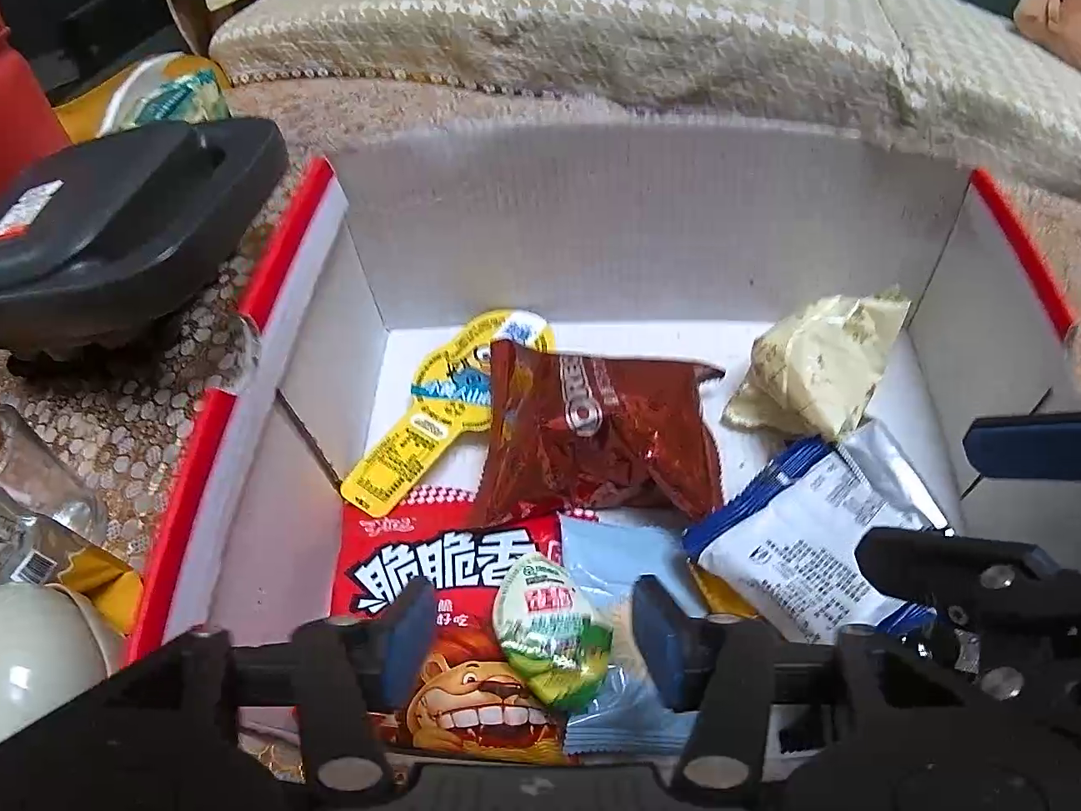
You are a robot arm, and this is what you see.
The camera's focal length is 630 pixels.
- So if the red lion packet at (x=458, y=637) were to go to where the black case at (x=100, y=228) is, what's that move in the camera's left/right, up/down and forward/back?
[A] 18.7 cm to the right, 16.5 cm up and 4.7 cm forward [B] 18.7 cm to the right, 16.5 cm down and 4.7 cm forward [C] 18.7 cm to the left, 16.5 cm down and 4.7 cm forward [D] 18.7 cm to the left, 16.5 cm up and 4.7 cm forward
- [D] 18.7 cm to the left, 16.5 cm up and 4.7 cm forward
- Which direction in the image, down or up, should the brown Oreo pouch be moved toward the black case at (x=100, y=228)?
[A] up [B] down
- [A] up
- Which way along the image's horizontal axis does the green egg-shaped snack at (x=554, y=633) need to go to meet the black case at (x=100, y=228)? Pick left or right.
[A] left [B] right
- [A] left
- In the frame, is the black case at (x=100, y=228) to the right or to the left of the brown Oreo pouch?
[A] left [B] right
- [A] left
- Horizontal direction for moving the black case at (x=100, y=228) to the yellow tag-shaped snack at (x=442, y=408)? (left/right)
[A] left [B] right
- [B] right
